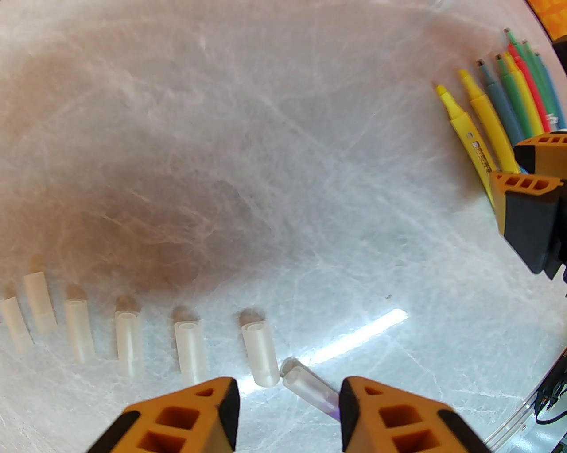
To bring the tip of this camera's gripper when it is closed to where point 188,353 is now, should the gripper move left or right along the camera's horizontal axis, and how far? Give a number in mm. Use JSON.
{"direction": "left", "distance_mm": 47}

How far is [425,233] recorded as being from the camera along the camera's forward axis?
0.179 metres

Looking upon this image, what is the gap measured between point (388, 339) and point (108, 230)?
182 millimetres

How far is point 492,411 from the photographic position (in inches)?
8.47

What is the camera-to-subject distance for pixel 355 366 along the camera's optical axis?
173mm

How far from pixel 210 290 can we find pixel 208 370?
0.159 ft

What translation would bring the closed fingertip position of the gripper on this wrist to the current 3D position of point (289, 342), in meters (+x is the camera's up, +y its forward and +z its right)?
(-0.014, 0.072, 0.009)

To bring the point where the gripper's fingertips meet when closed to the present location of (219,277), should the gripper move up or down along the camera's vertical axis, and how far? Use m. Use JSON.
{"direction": "up", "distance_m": 0.025}

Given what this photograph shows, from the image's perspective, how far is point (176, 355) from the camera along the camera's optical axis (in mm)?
152

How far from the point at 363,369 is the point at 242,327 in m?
0.084

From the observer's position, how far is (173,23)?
5.54 inches

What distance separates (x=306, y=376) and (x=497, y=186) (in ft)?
0.532

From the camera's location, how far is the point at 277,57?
6.10 inches

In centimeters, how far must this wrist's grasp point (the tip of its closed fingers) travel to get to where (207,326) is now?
7.3

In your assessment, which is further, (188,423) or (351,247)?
(351,247)

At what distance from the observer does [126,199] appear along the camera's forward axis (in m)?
0.143

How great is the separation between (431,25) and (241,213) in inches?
9.02

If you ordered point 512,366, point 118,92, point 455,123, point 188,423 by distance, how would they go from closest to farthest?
point 188,423
point 118,92
point 455,123
point 512,366

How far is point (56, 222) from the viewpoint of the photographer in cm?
13.4

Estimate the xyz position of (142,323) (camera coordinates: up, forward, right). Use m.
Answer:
(-0.048, 0.147, -0.078)

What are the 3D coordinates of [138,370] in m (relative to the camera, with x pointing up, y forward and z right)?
(-0.078, 0.147, -0.085)

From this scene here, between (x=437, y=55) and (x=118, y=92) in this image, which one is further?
(x=437, y=55)

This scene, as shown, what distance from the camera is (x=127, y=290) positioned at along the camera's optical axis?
14.5cm

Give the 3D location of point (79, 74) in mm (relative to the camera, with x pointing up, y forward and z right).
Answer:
(105, 130, -130)

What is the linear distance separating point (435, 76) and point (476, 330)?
204 millimetres

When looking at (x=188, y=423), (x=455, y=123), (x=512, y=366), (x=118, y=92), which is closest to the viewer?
(x=188, y=423)

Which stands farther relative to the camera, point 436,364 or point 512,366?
point 512,366
